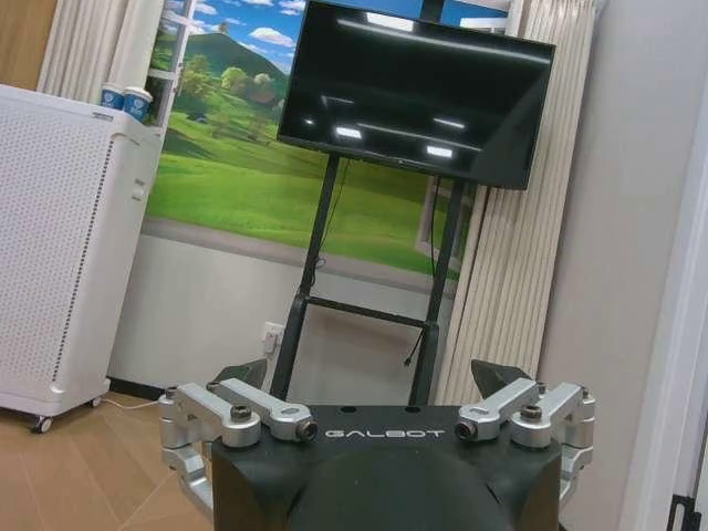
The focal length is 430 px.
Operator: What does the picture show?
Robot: A robot gripper's view of a room with a TV on a black stand, a landscape picture behind it and a white wheeled unit on the left.
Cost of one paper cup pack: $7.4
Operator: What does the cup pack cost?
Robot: $7.4
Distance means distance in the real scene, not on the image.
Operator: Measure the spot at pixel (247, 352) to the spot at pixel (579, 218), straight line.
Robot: Just about 1.45 m.
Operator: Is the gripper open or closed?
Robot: It looks open.
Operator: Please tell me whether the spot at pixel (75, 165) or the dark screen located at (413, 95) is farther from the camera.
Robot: The dark screen located at (413, 95) is further away.
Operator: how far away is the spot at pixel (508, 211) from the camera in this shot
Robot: It's about 1.72 m away.
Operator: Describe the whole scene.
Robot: A black robot gripper with silver linkages is at the bottom of the view, facing a room with a wooden-look floor. A switched-off TV on a black stand is in front of a picture of green hills and blue sky, with pale curtains at the sides. On the left is a white wheeled cabinet or appliance with two blue and white cups on top.
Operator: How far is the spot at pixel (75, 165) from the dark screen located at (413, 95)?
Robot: Straight line: 1.18 m.
